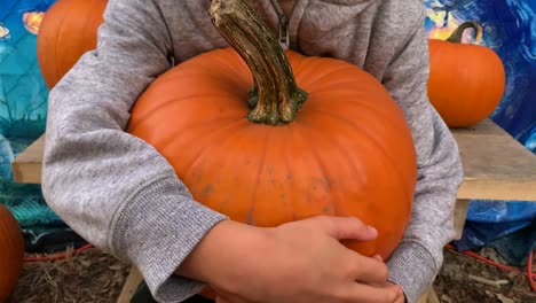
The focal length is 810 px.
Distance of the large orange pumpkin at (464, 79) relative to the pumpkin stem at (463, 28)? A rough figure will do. 137 mm.
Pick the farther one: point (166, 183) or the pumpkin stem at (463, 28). The pumpkin stem at (463, 28).
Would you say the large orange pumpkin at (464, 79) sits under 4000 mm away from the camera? Yes.
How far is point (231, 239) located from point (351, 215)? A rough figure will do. 174 mm.
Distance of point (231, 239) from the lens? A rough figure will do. 1032 mm.
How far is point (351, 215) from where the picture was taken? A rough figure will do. 1098 mm.
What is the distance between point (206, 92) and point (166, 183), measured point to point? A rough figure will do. 152 mm.
